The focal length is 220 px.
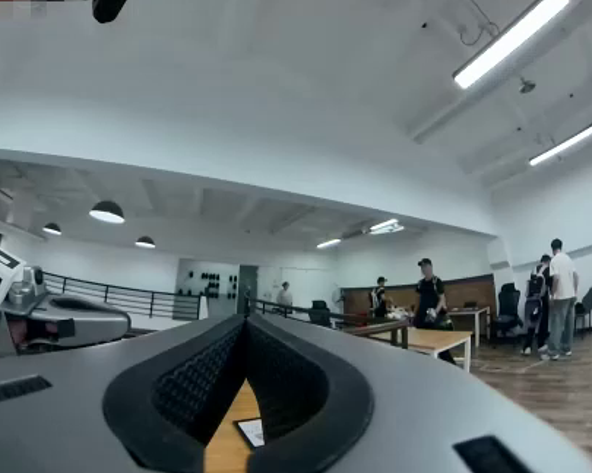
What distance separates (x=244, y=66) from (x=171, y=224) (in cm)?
520.2

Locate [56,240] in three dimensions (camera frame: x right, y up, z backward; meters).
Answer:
(-6.987, -0.402, -4.280)

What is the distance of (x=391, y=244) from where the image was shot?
6.406 meters

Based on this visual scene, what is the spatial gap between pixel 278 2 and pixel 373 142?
6.322 ft

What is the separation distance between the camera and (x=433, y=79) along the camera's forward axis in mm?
2203

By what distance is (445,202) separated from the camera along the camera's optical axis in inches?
123.53

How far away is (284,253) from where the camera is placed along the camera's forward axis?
7.273 meters

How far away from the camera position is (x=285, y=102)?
211.7cm

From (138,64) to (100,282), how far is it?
20.726 feet

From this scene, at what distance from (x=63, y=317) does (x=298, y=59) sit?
278.7 cm

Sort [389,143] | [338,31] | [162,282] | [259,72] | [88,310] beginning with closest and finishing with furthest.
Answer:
[88,310] < [338,31] < [259,72] < [389,143] < [162,282]

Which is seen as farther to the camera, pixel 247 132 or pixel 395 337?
pixel 395 337

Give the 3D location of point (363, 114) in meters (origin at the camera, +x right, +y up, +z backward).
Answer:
(0.955, 1.597, -2.690)

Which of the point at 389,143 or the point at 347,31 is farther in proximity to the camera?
the point at 389,143

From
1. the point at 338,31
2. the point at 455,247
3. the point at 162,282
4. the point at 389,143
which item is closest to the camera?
the point at 338,31

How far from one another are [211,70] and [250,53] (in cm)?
49.4

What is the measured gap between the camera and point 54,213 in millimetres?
4134

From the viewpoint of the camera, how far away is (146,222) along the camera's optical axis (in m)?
5.505

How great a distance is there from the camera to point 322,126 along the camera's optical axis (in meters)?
2.287

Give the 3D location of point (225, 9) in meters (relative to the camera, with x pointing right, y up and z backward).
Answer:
(-0.564, 2.111, -1.345)

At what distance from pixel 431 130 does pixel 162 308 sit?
7636 millimetres

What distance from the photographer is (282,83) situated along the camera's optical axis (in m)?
2.159

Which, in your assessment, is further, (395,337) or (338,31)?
(395,337)
